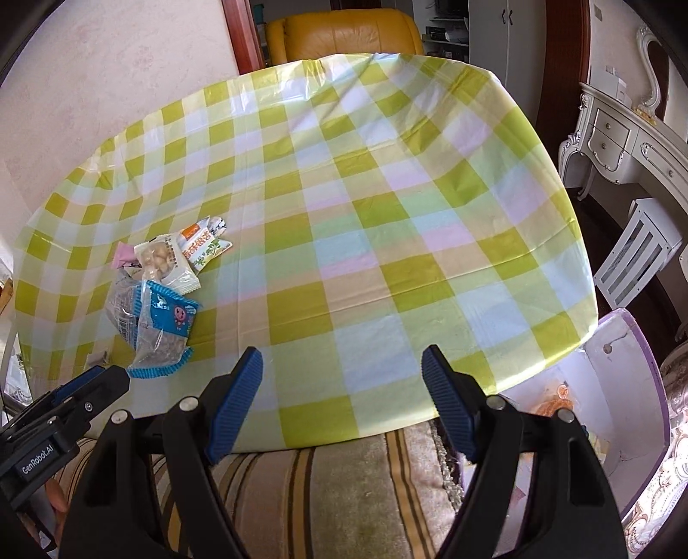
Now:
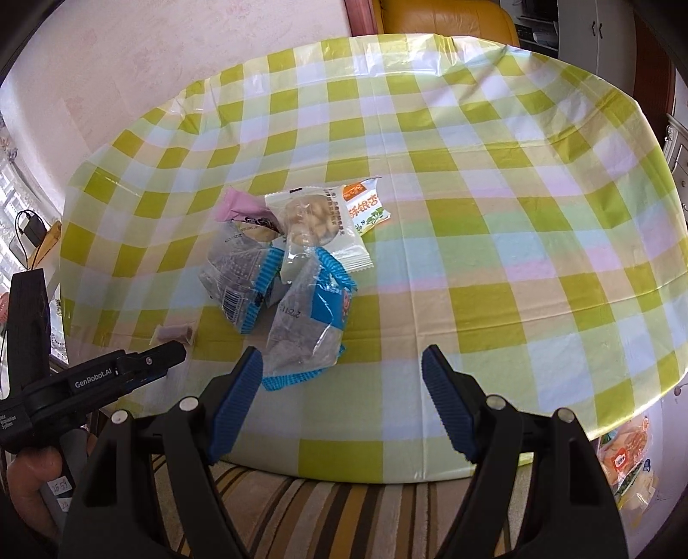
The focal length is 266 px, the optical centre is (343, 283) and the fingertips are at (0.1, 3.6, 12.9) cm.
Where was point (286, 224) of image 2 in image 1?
[142, 267]
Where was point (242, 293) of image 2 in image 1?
[128, 319]
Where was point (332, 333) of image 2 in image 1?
[167, 336]
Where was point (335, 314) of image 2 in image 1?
[164, 323]
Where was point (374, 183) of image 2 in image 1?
[207, 221]
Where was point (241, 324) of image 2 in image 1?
[132, 341]
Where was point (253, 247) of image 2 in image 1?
[130, 285]
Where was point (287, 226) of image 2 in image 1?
[142, 268]
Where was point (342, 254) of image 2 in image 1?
[177, 282]
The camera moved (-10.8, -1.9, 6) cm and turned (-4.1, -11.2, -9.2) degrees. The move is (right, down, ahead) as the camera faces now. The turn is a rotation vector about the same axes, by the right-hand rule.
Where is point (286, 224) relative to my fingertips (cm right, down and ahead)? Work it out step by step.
Same point in image 1: (142, 267)
Lens distortion: too large to triangulate
Estimated depth: about 17.7 cm
Right of the camera = (x - centre x) * depth / focal length = (286 - 343) * 17.7 / 266 = -3.8 cm
Down from the camera = (y - centre y) * depth / focal length = (224 - 283) * 17.7 / 266 = -3.9 cm
Offset = (right, down, depth) - fingertips = (-3.8, -3.9, 17.7) - (0.1, 3.6, 12.9) = (-3.9, -7.5, 4.8) cm
Between the fingers? no
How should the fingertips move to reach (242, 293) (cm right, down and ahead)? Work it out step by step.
Same point in image 1: (128, 319)
Lens distortion: too large to triangulate
Estimated depth: about 19.1 cm
Right of the camera: about -7.6 cm
Down from the camera: about 0.8 cm
Offset = (right, down, depth) - fingertips = (-7.6, 0.8, 19.1) - (0.1, 3.6, 12.9) = (-7.7, -2.8, 6.2) cm
Between the fingers? no
